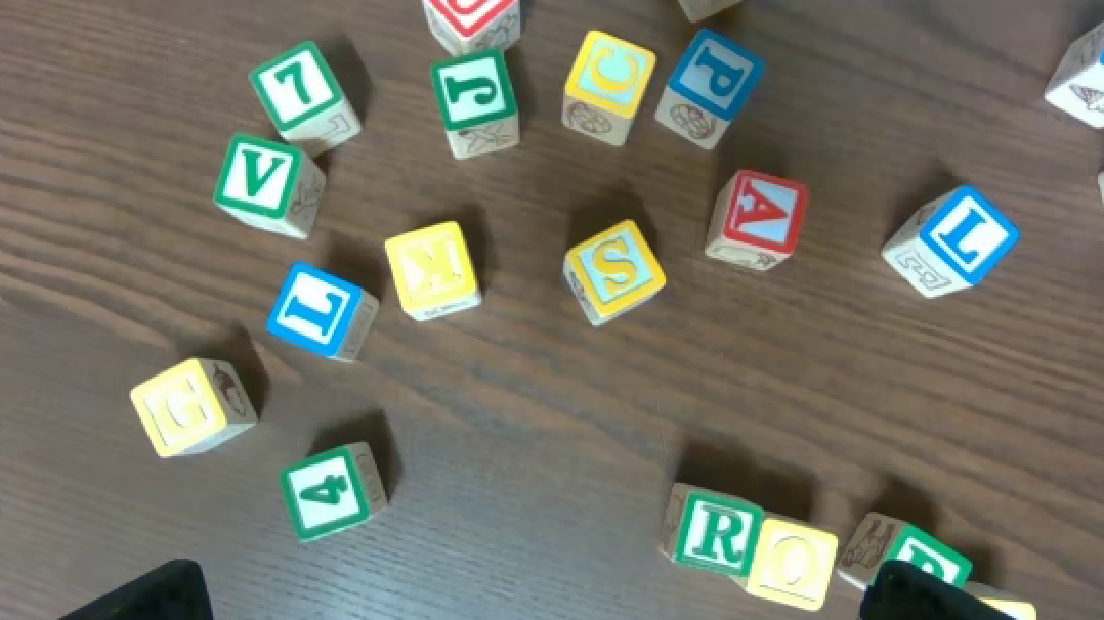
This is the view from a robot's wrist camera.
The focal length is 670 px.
**Numbering them 1 and 2 from the left in this photo, which gets number 1, the green-lettered cube at pixel (x=332, y=485) or the yellow-topped cube at pixel (x=611, y=269)?**
the green-lettered cube

**Moving your eyes downward from the top of the picture, which do you hit first: the yellow-topped cube at pixel (x=611, y=269) or the yellow-faced block at pixel (x=797, y=547)?**
the yellow-topped cube

**Would the yellow cube at pixel (x=429, y=254) have a smaller row number than the green-lettered cube at pixel (x=332, y=485) in an image array where row 0 is the top?**
yes

**Suppose you tipped the photo onto its side so its top edge faced right. Which of the yellow cube at pixel (x=429, y=254) or the yellow-faced block at pixel (x=797, y=547) would sit nearer the left edge?**
the yellow-faced block

**If tape were laid horizontally from the left edge of the picture, which would it reach only using more tape, the yellow cube at pixel (x=429, y=254) or the yellow-topped cube at pixel (x=611, y=269)?**
the yellow-topped cube

**If the yellow-faced block at pixel (x=797, y=547) shifted slightly left in the frame, would the horizontal distance between the yellow-faced block at pixel (x=797, y=547) and the yellow cube at pixel (x=429, y=254) shrink?**
yes

